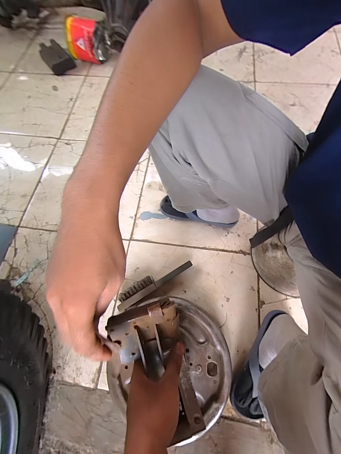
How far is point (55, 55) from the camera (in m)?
0.91
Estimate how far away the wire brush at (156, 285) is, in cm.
58.6
